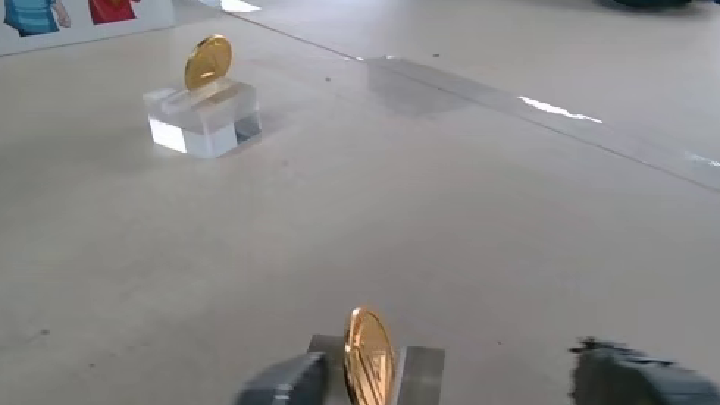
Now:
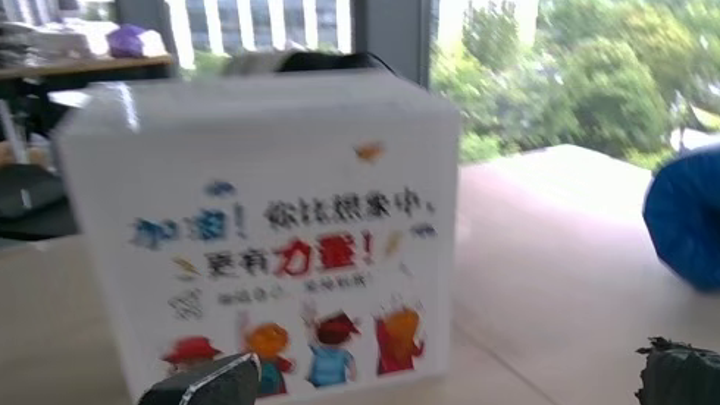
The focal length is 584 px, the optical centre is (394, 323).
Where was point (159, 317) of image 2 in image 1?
out of view
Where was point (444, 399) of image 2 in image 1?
[177, 51]
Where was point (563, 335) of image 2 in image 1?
[302, 6]
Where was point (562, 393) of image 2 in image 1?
[296, 38]
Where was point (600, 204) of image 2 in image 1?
out of view
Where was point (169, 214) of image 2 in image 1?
out of view
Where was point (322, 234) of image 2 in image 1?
out of view
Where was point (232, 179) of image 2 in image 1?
out of view
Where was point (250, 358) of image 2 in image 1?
on the gripper
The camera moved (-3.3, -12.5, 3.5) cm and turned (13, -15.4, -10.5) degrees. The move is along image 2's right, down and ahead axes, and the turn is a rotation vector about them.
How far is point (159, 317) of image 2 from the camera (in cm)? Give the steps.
Same point in image 1: out of view, so can't triangulate
Depth by eye: about 26.0 cm
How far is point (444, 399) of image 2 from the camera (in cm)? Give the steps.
Same point in image 1: (177, 51)
Lens distortion: small
With the camera's turn undone = (177, 51) rotated by (-13, 15.4, 10.5) degrees = (387, 191)
Shift in y = 191 - 399 = -208 px
Pixels from centre = 191 - 323 = -132 px
Depth = (focal length * move down - pixels from centre * move ahead) / shift = (584 * (-12.5) - (-132) * 3.5) / (-208) = (-7300 - (-462)) / (-208) = -6838 / (-208) = 32.9 cm
